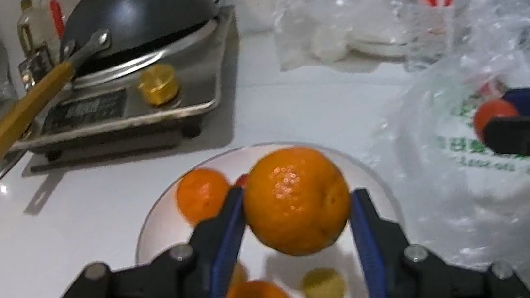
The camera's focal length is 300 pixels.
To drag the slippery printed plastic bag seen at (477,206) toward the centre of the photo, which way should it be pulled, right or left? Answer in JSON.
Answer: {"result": "left"}
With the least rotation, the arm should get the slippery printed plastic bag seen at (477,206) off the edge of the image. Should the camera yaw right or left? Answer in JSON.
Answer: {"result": "left"}
